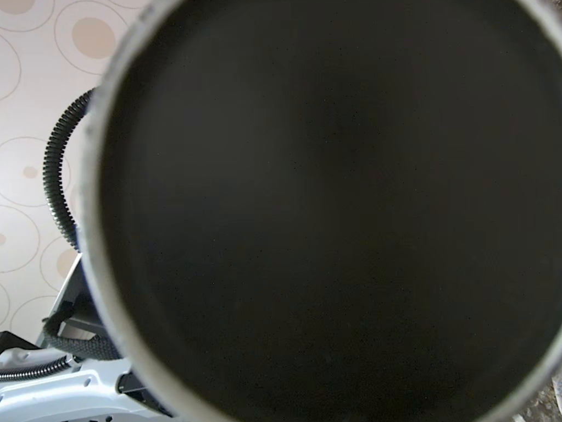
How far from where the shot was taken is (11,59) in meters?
0.646

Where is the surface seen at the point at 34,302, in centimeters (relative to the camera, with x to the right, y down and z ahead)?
(-39.9, 14.0, 73.2)

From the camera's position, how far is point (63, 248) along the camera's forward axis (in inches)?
28.31

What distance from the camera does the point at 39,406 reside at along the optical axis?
1.197ft

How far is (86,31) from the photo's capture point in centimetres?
65.1

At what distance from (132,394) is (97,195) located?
308mm

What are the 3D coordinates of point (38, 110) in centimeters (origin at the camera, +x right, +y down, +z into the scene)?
(-36.9, -15.1, 66.7)

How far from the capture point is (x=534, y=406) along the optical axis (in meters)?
0.306

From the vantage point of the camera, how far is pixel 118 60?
0.059 meters

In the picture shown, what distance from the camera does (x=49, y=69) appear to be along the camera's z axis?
2.152ft

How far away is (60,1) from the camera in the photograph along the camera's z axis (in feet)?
2.089

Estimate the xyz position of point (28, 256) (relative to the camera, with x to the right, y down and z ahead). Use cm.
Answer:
(-39.9, 6.5, 71.5)

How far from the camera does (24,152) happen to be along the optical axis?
678 mm
